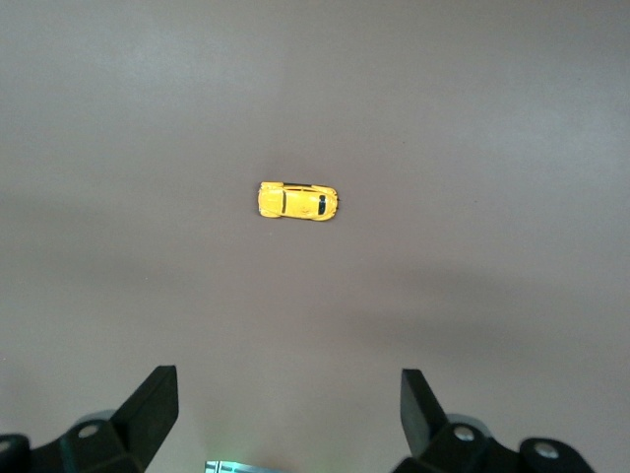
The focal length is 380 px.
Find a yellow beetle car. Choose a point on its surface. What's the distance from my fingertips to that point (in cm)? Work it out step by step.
Where the fingertips would meet: pixel (292, 376), depth ~ 16.4 cm
Yellow beetle car: pixel (281, 199), depth ~ 50.2 cm
Ahead = object depth - fingertip depth = 50.2 - 16.4 = 33.8 cm
Right of the fingertips ~ -3.7 cm
Down from the fingertips ~ -11.0 cm
Total distance = sqrt(ahead**2 + right**2 + down**2) = sqrt(33.8**2 + (-3.7)**2 + (-11.0)**2) = 35.7 cm
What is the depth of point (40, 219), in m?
0.54
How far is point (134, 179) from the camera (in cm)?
52.5
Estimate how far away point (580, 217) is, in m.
0.52
